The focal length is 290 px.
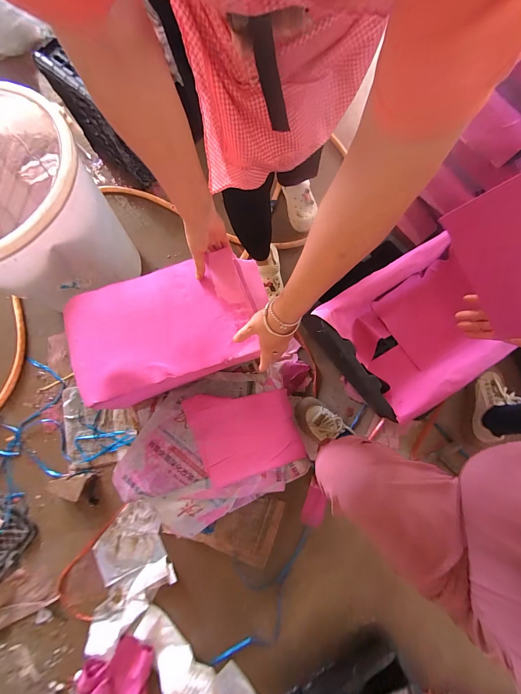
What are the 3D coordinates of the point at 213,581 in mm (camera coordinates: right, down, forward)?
(-137, 690, 864)

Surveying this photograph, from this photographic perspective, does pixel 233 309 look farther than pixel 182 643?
No

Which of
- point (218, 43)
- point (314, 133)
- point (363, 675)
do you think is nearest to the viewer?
point (218, 43)

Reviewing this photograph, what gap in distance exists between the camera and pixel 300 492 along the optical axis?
0.909 metres

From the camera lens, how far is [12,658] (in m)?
0.818

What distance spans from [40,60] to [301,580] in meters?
1.710

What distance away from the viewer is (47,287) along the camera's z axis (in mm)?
764

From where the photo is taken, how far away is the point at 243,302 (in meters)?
0.587

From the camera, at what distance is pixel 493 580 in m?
0.426

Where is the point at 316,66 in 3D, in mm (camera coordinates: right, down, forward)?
(90, -452, 472)

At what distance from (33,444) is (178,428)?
2.111 ft

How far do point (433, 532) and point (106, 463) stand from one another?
2.979 ft

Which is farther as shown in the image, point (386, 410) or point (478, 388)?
point (478, 388)

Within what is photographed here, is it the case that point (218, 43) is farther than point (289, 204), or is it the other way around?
point (289, 204)

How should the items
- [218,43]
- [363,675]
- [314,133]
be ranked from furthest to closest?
[363,675] → [314,133] → [218,43]

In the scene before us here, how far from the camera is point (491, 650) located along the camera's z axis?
471 mm

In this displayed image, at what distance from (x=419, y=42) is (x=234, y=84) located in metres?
0.368

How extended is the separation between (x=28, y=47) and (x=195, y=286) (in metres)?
1.602

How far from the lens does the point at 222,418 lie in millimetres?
648

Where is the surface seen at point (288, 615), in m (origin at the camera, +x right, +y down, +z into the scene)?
(0.081, 0.771, 0.841)

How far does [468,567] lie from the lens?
1.607ft

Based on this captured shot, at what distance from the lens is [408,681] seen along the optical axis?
0.707 meters

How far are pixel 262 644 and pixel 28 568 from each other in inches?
28.57
